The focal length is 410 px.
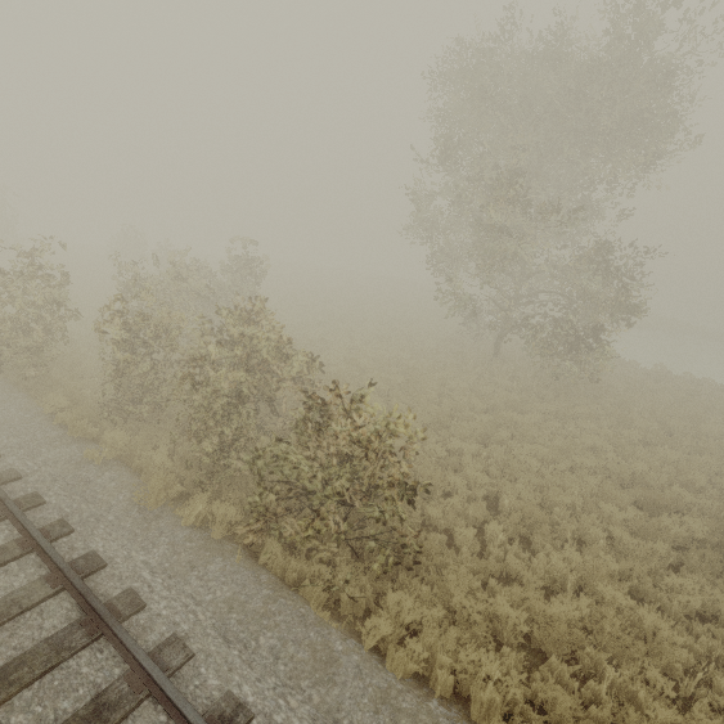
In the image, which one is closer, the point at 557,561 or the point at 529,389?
the point at 557,561

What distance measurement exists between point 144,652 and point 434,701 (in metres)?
3.55

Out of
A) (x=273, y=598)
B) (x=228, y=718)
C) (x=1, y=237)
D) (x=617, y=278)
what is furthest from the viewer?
(x=1, y=237)

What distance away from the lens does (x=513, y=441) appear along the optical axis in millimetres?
12443

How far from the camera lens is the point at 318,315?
87.7 ft

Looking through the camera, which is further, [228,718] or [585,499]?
[585,499]

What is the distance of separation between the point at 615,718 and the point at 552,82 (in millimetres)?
17967

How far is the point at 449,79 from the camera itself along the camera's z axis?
16910mm

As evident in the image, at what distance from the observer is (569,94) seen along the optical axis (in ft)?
46.3

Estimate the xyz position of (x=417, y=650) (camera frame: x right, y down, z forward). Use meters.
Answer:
(0.75, 3.93, 5.79)

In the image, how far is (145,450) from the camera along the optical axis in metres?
9.65

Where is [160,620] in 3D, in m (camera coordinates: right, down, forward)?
(-2.64, 3.36, 5.41)

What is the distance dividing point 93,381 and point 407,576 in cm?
1092

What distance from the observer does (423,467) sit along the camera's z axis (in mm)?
10715

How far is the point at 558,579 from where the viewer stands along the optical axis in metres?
7.79

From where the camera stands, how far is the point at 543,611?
23.9ft

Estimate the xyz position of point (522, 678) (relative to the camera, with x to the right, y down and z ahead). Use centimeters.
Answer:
(208, 411, 557)

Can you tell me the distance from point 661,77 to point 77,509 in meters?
21.3

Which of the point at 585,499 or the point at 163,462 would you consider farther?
the point at 585,499

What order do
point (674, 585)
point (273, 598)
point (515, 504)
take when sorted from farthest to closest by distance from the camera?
point (515, 504), point (674, 585), point (273, 598)
